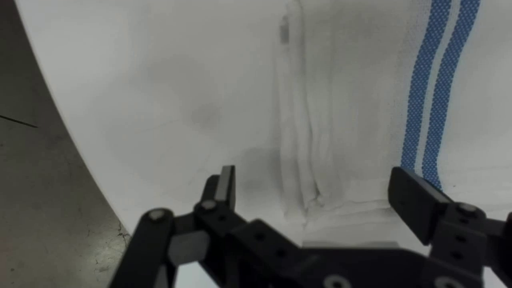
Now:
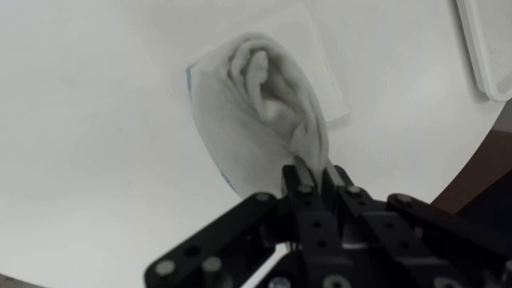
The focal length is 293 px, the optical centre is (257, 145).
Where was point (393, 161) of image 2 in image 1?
out of view
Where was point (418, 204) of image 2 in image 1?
on the gripper
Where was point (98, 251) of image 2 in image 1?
out of view
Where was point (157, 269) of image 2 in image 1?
on the gripper
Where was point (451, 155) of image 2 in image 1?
out of view
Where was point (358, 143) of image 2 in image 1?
out of view
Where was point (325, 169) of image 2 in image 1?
on the gripper
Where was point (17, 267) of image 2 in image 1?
out of view
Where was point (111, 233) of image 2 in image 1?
out of view
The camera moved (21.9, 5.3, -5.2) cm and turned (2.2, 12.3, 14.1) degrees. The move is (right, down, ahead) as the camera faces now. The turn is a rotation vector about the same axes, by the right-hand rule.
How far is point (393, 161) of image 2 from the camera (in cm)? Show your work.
Same point in image 1: out of view, so can't triangulate
Depth ≈ 41.4 cm
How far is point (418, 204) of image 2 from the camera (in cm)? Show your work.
Same point in image 1: it moves with the camera, so can't triangulate
Depth ≈ 12.0 cm
